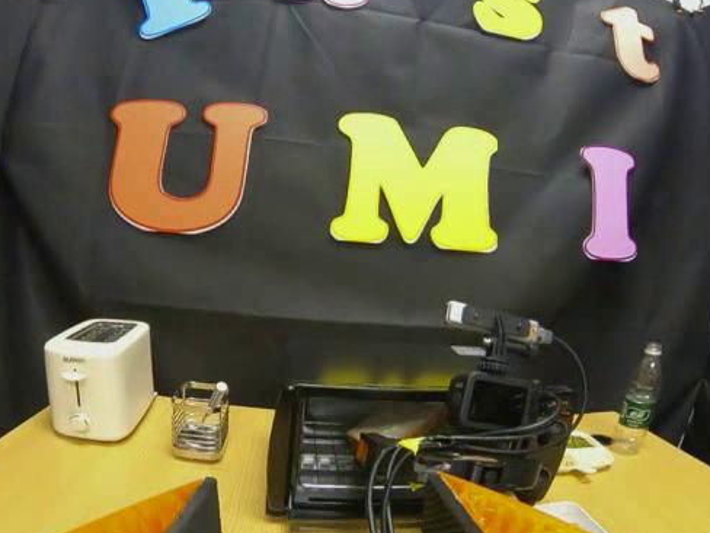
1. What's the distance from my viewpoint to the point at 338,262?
849 mm
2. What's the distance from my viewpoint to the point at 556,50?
893 mm
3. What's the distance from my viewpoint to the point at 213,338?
820 mm
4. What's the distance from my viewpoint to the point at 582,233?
903 mm
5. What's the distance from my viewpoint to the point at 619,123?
916 mm
